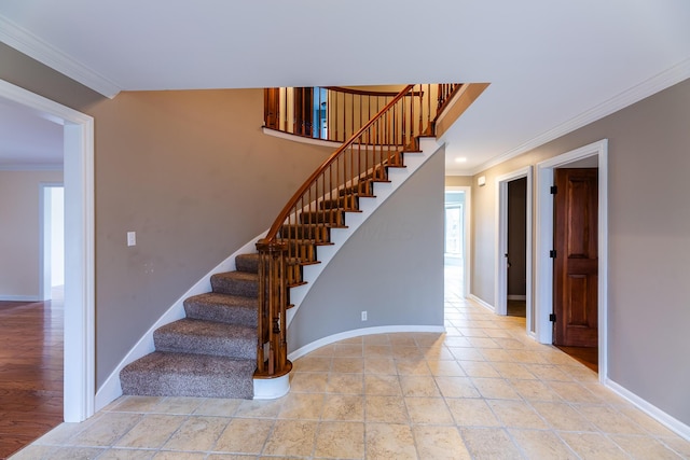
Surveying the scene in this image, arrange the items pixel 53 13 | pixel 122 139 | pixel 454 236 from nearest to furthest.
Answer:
pixel 53 13, pixel 122 139, pixel 454 236

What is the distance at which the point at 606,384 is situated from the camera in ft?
8.35

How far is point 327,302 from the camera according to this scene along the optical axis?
11.3ft

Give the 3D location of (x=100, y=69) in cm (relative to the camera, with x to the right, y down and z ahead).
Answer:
(-160, -105, 197)

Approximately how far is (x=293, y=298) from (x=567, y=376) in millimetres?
2612

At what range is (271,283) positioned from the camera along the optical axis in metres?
2.39

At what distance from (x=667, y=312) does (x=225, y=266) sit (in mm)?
3865

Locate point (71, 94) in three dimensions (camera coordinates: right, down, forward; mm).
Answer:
(-1778, -884, 1961)

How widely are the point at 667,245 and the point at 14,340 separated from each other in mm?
6209

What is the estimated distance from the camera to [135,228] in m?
2.46

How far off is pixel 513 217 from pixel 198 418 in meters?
5.58

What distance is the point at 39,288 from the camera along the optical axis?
521 centimetres

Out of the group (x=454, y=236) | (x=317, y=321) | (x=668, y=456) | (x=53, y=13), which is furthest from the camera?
(x=454, y=236)

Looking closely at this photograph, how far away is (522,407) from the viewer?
7.30ft

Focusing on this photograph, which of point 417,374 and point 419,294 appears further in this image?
point 419,294

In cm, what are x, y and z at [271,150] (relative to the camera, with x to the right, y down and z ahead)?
(-98, -106, 402)

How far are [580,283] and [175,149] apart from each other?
451cm

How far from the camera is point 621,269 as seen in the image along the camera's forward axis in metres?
2.42

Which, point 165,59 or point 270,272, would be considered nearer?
point 165,59

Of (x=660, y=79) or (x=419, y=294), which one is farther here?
(x=419, y=294)

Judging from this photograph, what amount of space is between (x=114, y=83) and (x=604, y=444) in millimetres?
4034

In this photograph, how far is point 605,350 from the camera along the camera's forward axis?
101 inches

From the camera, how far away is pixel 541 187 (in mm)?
3469
